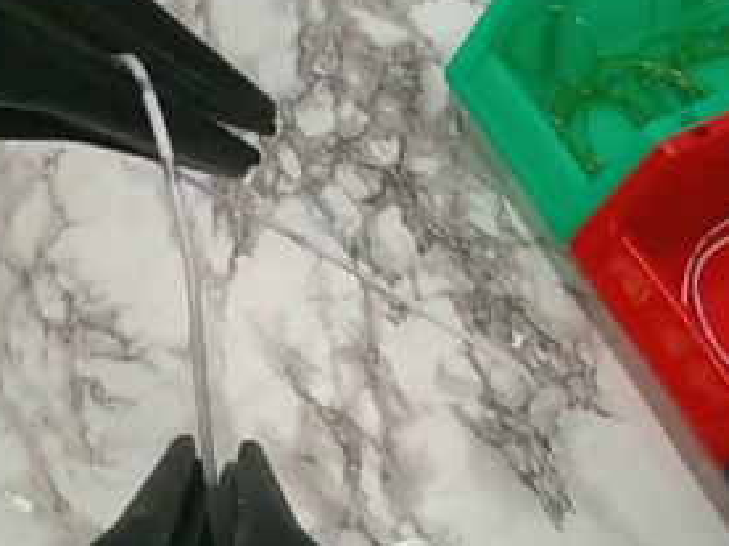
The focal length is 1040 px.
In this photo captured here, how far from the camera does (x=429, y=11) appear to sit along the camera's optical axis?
61.0 cm

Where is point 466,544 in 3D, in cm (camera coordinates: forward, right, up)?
(44.4, 4.3, -11.7)

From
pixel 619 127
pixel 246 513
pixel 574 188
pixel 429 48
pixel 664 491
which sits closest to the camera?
pixel 246 513

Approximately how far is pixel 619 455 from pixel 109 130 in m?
0.363

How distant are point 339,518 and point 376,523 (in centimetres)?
1.6

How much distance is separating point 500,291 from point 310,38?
0.201 metres

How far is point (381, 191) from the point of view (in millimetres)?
546

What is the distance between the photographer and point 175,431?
48.4 cm

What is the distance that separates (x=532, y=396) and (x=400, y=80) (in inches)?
7.98

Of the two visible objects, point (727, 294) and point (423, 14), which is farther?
point (423, 14)

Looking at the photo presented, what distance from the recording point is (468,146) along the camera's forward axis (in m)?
0.556

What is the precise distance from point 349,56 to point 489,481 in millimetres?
264

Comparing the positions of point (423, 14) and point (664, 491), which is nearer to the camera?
point (664, 491)

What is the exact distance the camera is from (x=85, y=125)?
0.140 m

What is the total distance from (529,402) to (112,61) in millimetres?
366

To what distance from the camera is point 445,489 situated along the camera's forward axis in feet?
1.502

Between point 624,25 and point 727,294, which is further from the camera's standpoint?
point 624,25

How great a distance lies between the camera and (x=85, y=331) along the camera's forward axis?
518 millimetres

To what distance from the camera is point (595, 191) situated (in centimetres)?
47.2

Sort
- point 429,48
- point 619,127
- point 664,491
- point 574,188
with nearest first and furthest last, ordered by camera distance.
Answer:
point 664,491
point 574,188
point 619,127
point 429,48

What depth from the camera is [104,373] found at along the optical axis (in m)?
0.503

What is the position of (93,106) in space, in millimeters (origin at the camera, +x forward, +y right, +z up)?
(136, -36, 22)

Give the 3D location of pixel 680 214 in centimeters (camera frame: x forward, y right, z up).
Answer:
(48.5, 14.2, 2.6)
